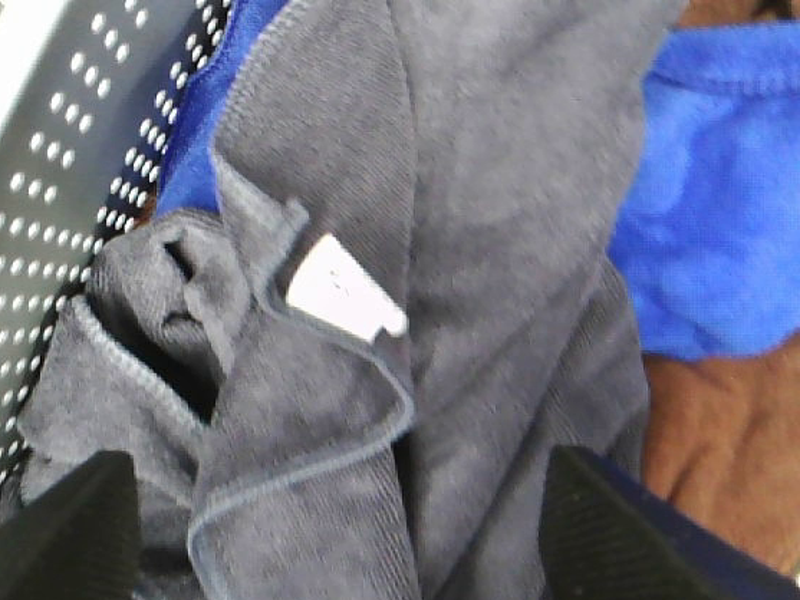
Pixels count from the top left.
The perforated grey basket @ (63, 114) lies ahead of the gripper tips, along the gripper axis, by 3.0in.
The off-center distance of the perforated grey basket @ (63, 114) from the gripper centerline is 2.5in left.
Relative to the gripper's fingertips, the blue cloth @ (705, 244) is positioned 4.8in right, 0.4in up and 4.8in forward.
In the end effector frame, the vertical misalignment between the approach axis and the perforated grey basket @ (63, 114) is 2.2in up.
